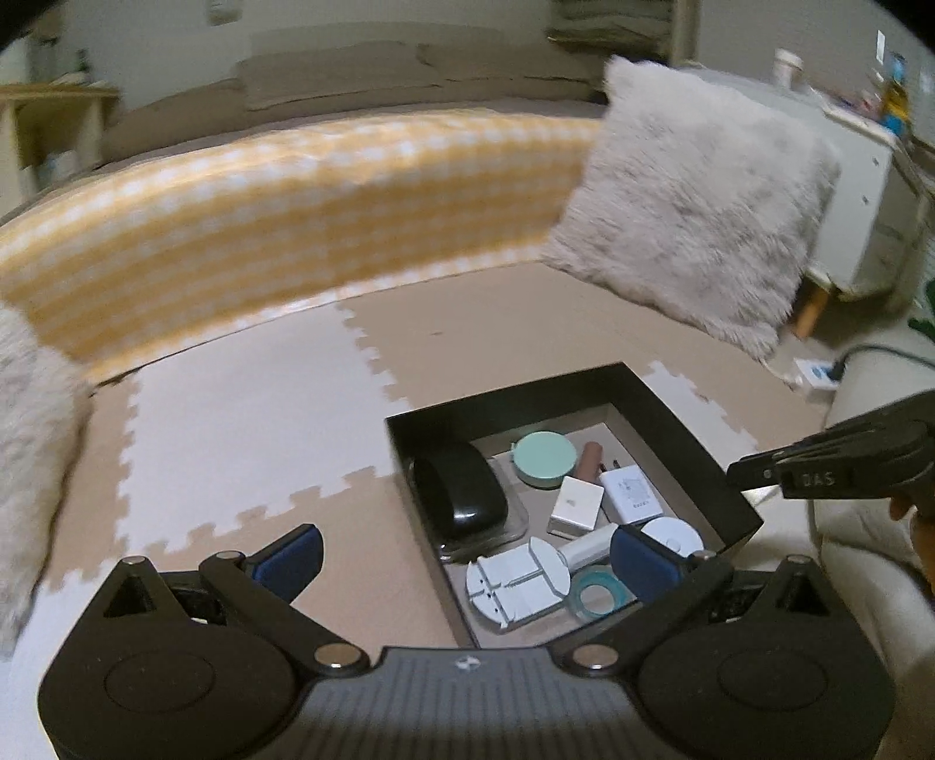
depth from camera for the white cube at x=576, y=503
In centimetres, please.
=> 29.2 centimetres
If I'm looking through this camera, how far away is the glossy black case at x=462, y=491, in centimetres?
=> 27.0 centimetres
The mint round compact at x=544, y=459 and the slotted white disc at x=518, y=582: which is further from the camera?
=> the mint round compact
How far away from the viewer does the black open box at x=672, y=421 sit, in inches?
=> 11.6 inches
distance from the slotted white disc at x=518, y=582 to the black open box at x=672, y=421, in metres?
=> 0.160 metres
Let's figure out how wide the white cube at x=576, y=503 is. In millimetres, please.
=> 31 millimetres
